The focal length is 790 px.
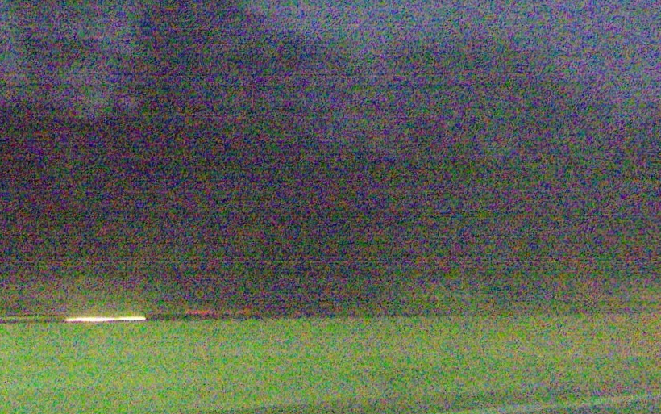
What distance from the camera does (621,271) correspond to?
175ft

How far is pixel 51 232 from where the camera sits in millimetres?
34041

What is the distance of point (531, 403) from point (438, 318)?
1.67 metres

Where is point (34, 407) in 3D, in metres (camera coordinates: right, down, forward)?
(-2.72, 1.77, 6.99)

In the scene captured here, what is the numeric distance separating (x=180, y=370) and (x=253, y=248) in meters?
31.1

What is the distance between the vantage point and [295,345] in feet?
29.0

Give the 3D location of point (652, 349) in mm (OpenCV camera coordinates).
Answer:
(4851, 2085, 12390)

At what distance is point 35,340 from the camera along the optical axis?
7.25 meters

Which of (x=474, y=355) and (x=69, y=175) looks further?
(x=69, y=175)

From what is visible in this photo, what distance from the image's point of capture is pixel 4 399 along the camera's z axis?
22.6ft

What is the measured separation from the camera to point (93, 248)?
34.7 meters

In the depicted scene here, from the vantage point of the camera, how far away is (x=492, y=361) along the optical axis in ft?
34.4

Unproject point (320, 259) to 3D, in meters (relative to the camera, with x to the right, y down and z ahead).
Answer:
(-0.57, 2.59, 40.52)

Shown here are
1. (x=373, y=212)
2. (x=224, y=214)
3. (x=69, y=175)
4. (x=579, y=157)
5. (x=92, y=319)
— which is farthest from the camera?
(x=579, y=157)

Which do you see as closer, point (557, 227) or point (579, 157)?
point (557, 227)

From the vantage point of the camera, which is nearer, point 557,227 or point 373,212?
point 373,212

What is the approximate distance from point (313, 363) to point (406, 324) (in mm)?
1470

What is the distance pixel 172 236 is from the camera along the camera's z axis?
37.7 metres

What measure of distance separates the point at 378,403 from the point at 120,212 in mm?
29453

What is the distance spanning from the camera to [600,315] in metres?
11.9

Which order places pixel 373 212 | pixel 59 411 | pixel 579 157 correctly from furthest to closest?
1. pixel 579 157
2. pixel 373 212
3. pixel 59 411

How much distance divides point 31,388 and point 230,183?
101 feet

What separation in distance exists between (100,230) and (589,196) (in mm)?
46746
